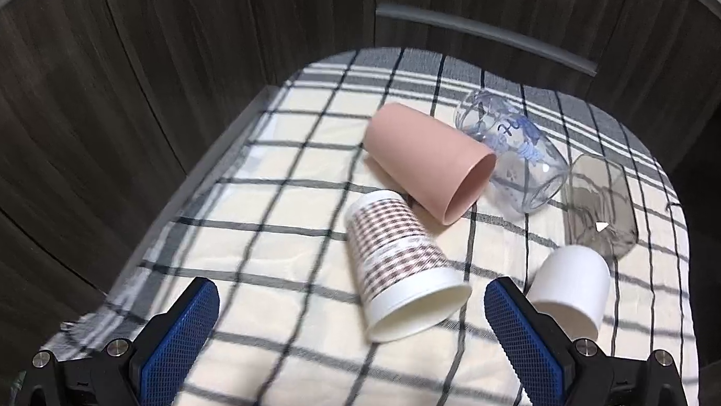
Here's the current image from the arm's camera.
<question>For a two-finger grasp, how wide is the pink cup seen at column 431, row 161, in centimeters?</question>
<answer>6.6</answer>
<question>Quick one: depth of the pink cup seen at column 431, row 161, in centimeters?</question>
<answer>23.9</answer>
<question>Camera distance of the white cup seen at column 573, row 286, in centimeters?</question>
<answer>16.9</answer>
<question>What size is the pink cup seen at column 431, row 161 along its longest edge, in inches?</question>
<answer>4.8</answer>
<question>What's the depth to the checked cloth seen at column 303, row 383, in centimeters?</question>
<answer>19.2</answer>
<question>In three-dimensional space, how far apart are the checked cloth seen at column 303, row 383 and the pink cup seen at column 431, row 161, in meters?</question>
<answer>0.189</answer>
